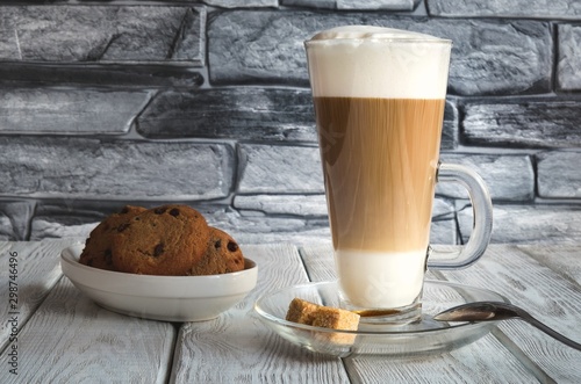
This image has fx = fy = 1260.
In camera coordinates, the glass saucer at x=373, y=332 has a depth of 658 mm.
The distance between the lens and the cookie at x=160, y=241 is 753 mm.
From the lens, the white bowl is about 732 mm away.
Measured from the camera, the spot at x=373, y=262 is 736 mm away.
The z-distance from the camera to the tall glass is 724 mm.
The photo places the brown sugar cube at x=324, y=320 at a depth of 677 mm.
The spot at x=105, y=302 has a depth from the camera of 761 mm.
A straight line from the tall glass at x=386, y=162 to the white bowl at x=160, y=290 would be 150 mm long.
